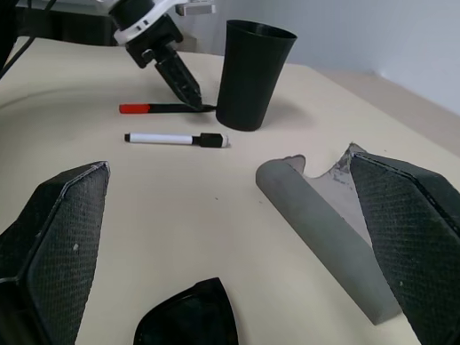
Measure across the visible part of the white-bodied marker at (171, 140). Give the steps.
Physical size ≈ 11.1 cm
Edge pixels: (125, 140), (228, 140)
Apparent size = 228 - 125 = 103 px
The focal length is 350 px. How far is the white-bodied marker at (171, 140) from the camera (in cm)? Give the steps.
Distance = focal length × physical size / apparent size = 350 × 11.1 / 103 = 37.7 cm
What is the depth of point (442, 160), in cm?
46.4
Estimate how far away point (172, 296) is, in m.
0.212
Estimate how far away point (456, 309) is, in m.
0.060
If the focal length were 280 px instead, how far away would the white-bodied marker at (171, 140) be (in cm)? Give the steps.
Distance = focal length × physical size / apparent size = 280 × 11.1 / 103 = 30.2 cm
